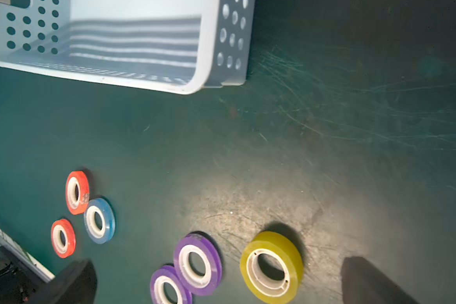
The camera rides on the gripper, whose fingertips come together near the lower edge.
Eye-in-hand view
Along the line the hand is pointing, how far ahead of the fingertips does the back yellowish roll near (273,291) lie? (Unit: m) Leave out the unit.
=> 0.078
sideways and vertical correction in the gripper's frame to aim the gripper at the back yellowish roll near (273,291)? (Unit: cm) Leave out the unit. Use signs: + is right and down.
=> (5.1, 12.0)
